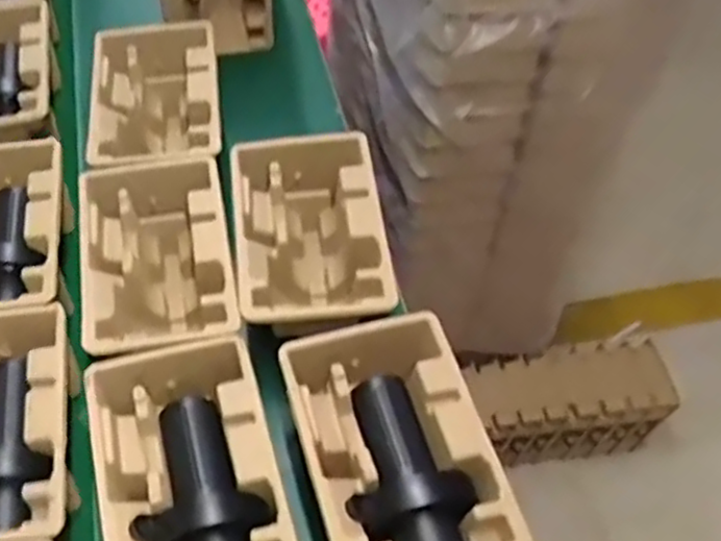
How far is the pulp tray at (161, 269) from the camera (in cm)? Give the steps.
Edge pixels: (160, 161), (160, 346)
Real size ≈ 19.3 cm
Apparent size = 346 − 161 = 185 px
Focal length ≈ 720 px
Distance = focal length × real size ÷ apparent size = 720 × 19.3 ÷ 185 = 75.1 cm
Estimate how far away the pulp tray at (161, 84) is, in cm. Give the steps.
Edge pixels: (153, 25), (153, 159)
Real size ≈ 16.1 cm
Apparent size = 159 − 25 = 134 px
Distance = focal length × real size ÷ apparent size = 720 × 16.1 ÷ 134 = 86.5 cm
